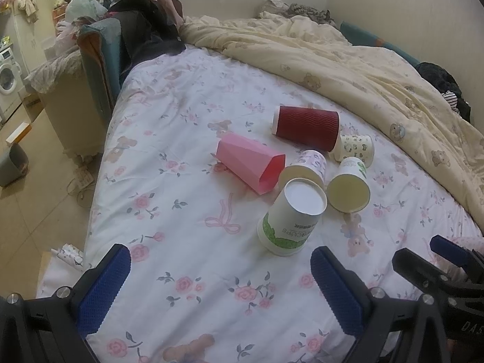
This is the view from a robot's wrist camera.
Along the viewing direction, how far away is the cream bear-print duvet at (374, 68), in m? about 0.614 m
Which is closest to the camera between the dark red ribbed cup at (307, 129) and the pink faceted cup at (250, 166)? the pink faceted cup
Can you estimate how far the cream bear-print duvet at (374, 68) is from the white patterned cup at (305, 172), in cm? about 79.6 cm
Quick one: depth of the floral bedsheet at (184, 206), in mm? about 284 mm
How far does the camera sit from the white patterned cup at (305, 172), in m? about 0.271 m
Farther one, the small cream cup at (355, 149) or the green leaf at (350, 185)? the small cream cup
